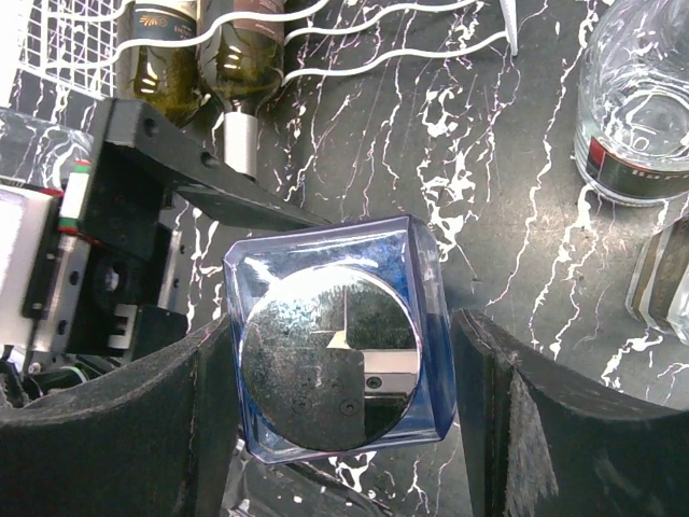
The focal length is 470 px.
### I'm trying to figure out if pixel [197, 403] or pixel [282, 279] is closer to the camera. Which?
pixel [197, 403]

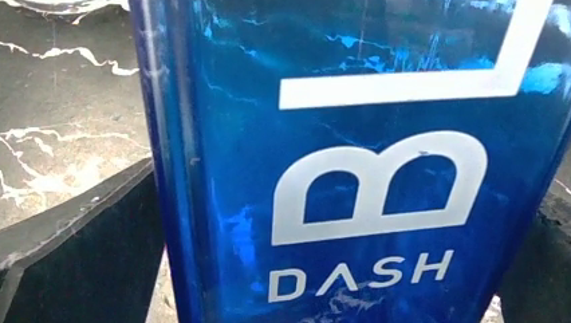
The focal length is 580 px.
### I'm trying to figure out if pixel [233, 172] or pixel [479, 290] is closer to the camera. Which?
pixel [233, 172]

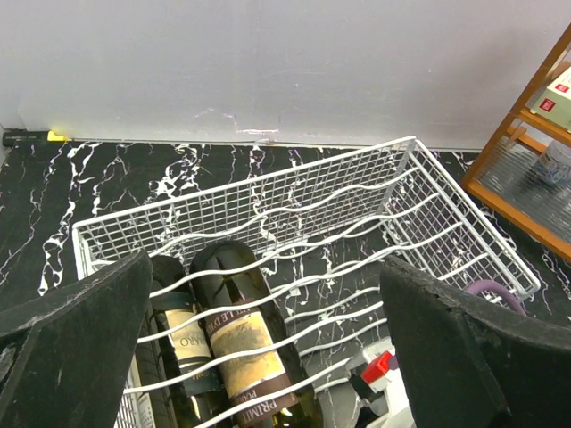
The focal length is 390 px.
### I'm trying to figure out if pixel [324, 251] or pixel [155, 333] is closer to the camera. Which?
pixel [155, 333]

